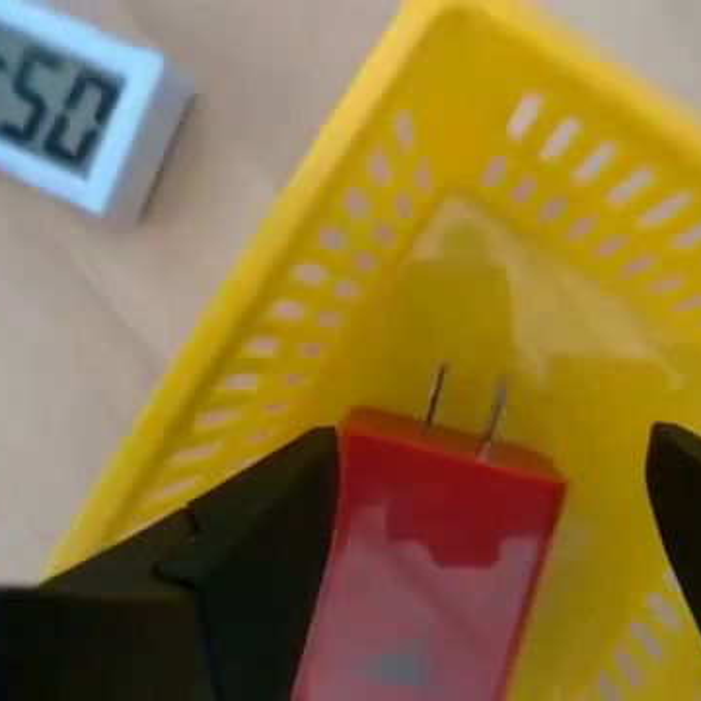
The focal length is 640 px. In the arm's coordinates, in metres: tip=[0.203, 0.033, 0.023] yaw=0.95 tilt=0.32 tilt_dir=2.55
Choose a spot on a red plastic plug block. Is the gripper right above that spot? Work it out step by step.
Red plastic plug block: pixel (450, 505)
Where the gripper would land: (494, 434)
Gap right in the picture ≈ -0.008 m
Gap up in the picture ≈ -0.011 m
Picture right, in the arm's axes = (cos(yaw), sin(yaw)) = (cos(0.95), sin(0.95)) = (0.582, 0.813)
Picture up, in the arm's axes = (-sin(yaw), cos(yaw)) = (-0.813, 0.582)
Move = gap right × picture right + gap up × picture up = -0.008 × (0.582, 0.813) + (-0.011) × (-0.813, 0.582) = (0.004, -0.013) m
New position = tip + move = (0.203, 0.033) + (0.004, -0.013) = (0.207, 0.020) m
Length of the move = √(0.004² + (-0.013)²) = 0.014 m
Lined up (within 0.02 m)? 0.014 < 0.02, so yes
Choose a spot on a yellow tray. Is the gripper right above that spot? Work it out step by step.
Yellow tray: pixel (524, 230)
Where the gripper would land: (494, 434)
Gap right in the picture ≈ 0.007 m
Gap up in the picture ≈ 0.043 m
Picture right, in the arm's axes = (cos(yaw), sin(yaw)) = (cos(0.95), sin(0.95)) = (0.582, 0.813)
Picture up, in the arm's axes = (-sin(yaw), cos(yaw)) = (-0.813, 0.582)
Move = gap right × picture right + gap up × picture up = 0.007 × (0.582, 0.813) + 0.043 × (-0.813, 0.582) = (-0.031, 0.031) m
New position = tip + move = (0.203, 0.033) + (-0.031, 0.031) = (0.172, 0.064) m
Length of the move = √((-0.031)² + 0.031²) = 0.044 m
Lined up (within 0.02 m)? 0.044 ≥ 0.02, so no
